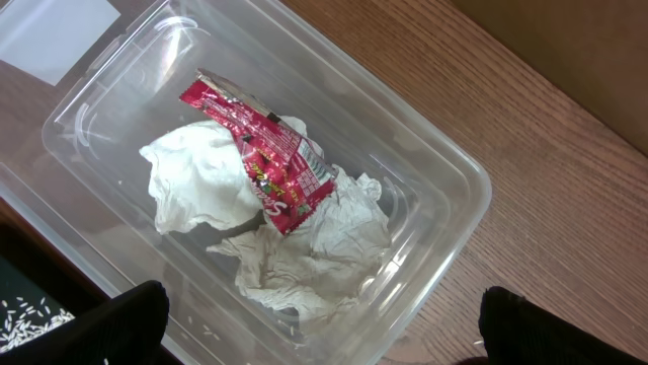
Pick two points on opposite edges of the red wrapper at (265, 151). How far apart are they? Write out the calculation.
True size ≈ 13.1 cm
Edges: (199, 72), (314, 210)
Size in the image = √((314 − 199)² + (210 − 72)²) = 180 px
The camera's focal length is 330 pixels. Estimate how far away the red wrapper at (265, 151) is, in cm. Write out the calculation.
Depth = focal length × true size / size in the image = 330 × 13.1 / 180 = 24.0 cm
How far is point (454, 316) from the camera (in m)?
0.28
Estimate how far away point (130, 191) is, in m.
0.28
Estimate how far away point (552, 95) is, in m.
0.29
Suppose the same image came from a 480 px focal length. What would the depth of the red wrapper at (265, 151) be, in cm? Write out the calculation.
Depth = focal length × true size / size in the image = 480 × 13.1 / 180 = 34.9 cm
